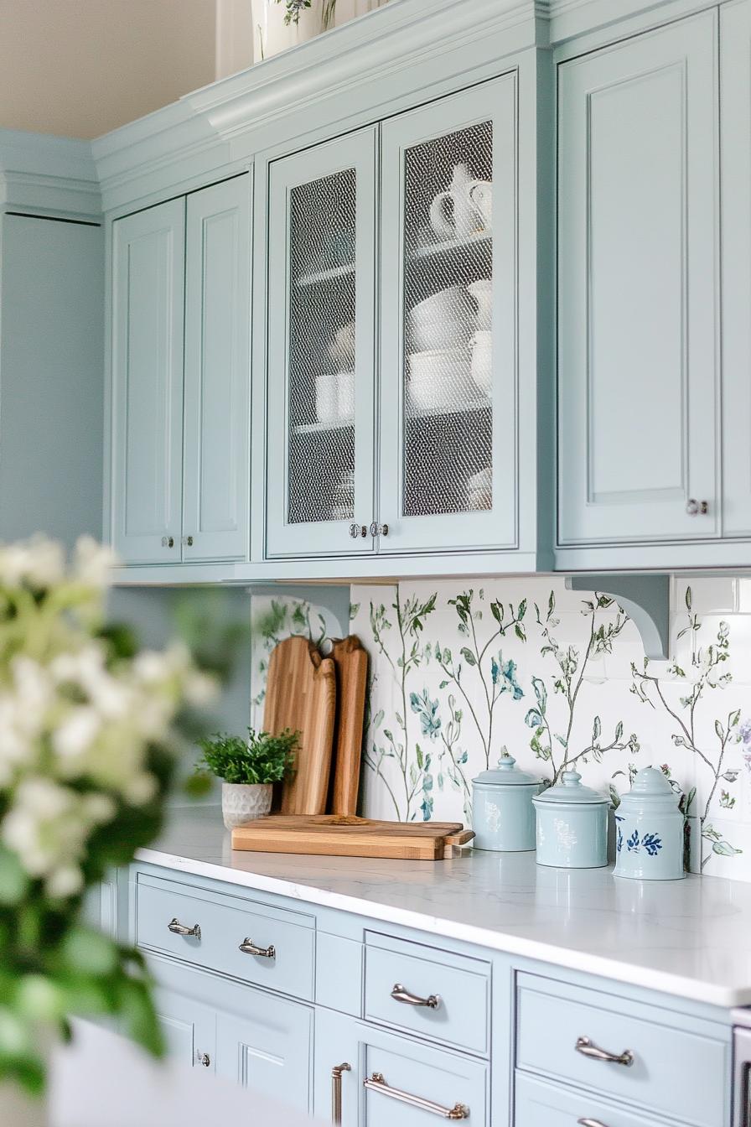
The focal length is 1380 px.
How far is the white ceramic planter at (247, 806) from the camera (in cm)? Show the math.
Edge pixels: (221, 806), (271, 806)
Real size ~ 11.2 cm
Size in pixels = 271 - 221 = 50 px
Depth = focal length * real size / size in pixels = 1380 * 11.2 / 50 = 309.1 cm
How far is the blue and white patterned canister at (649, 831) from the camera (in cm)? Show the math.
Edge pixels: (649, 767), (649, 881)
Real size ~ 19.5 cm
Size in pixels = 881 - 767 = 114 px
Depth = focal length * real size / size in pixels = 1380 * 19.5 / 114 = 236.1 cm
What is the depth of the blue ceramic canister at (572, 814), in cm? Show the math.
Edge pixels: (572, 771), (572, 869)
Real size ~ 17.5 cm
Size in pixels = 869 - 771 = 98 px
Depth = focal length * real size / size in pixels = 1380 * 17.5 / 98 = 246.4 cm
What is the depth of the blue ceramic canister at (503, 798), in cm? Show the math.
Edge pixels: (507, 755), (507, 852)
Real size ~ 18.7 cm
Size in pixels = 852 - 755 = 97 px
Depth = focal length * real size / size in pixels = 1380 * 18.7 / 97 = 266.0 cm
